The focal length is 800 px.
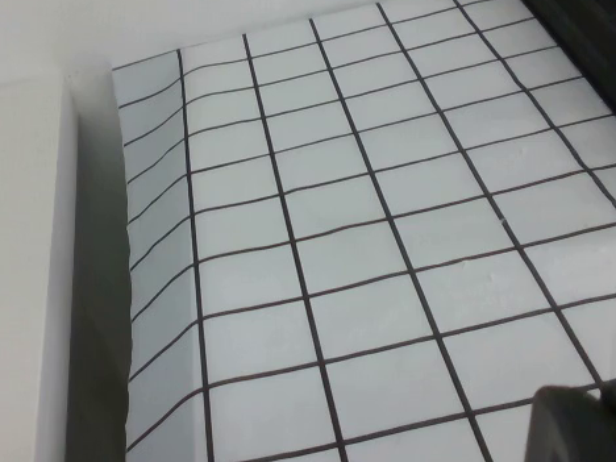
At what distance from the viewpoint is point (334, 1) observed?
53.1 cm

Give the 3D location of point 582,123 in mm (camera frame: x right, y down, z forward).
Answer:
(136, -54, 404)

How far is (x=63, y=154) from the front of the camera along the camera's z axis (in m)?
0.475

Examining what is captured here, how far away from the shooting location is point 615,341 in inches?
11.98

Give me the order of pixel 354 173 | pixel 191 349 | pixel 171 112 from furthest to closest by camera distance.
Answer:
pixel 171 112
pixel 354 173
pixel 191 349

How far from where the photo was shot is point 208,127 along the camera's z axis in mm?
455

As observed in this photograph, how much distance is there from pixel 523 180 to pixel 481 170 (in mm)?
21

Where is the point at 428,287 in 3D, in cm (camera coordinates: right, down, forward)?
(5.1, 2.4, 33.8)

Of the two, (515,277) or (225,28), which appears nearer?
(515,277)

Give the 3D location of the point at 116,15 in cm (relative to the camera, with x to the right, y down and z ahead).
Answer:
(-12.2, -13.7, 51.0)

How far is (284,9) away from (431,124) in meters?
0.159

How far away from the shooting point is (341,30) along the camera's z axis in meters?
0.516

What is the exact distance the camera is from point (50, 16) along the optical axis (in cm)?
50.3

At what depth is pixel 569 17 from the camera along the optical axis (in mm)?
445

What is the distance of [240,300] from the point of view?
348 millimetres

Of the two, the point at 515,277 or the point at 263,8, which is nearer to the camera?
the point at 515,277

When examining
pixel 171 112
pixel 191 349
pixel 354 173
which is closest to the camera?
pixel 191 349

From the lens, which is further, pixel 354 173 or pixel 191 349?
pixel 354 173

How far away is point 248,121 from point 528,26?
17.6cm

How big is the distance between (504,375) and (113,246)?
12.89 inches

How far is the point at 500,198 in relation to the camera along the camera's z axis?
372mm

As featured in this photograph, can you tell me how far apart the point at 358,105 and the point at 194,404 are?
0.206 metres

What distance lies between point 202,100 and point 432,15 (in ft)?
0.514
